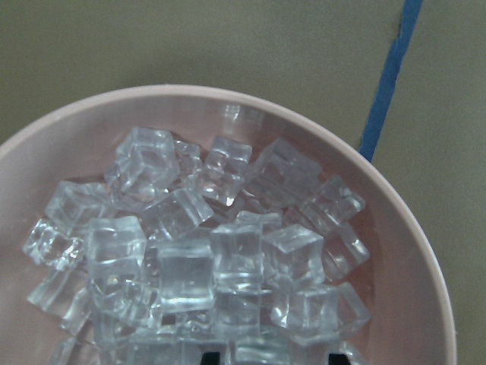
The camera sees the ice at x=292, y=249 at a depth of 16cm.
